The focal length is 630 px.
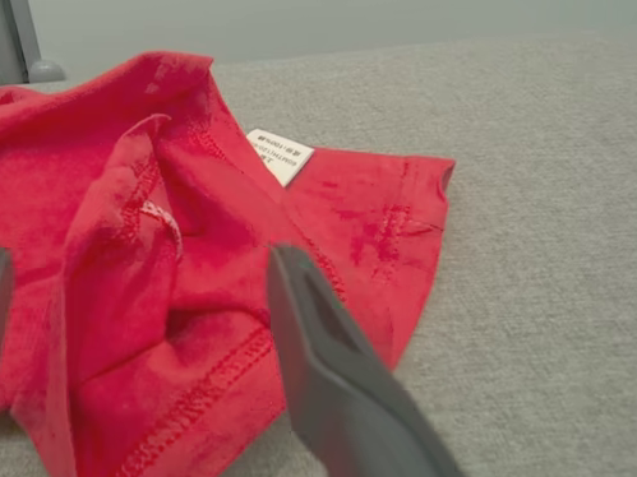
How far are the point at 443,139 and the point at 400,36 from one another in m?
0.433

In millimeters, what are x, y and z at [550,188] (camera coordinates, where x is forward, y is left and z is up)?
(256, -79, 19)

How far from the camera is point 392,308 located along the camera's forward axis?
195mm

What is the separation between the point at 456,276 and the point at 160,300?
0.100 meters

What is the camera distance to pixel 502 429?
0.568 feet

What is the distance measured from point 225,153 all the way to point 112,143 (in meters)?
0.039

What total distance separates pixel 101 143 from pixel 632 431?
158mm

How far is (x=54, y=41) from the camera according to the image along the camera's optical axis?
0.599 meters

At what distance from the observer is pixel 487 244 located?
22.8cm

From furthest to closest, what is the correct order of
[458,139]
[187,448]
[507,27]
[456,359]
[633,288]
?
[507,27] → [458,139] → [633,288] → [456,359] → [187,448]

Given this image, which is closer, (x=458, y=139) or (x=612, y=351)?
(x=612, y=351)

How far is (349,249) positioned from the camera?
0.212 metres

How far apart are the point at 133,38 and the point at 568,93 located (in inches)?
17.21

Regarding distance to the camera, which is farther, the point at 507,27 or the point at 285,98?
the point at 507,27

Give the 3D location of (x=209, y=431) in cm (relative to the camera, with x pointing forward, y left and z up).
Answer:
(13.9, 2.3, -4.2)

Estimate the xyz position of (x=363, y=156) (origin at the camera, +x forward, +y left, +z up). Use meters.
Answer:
(0.246, -0.015, 0.031)

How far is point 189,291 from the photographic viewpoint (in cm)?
15.9

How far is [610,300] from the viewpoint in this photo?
211 millimetres

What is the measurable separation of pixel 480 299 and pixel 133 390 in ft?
0.365

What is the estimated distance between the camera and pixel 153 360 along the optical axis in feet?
0.472

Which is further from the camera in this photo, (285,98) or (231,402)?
(285,98)

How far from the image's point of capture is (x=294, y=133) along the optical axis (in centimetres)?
28.3

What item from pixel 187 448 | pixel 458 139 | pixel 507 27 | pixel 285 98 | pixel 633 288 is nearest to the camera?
pixel 187 448
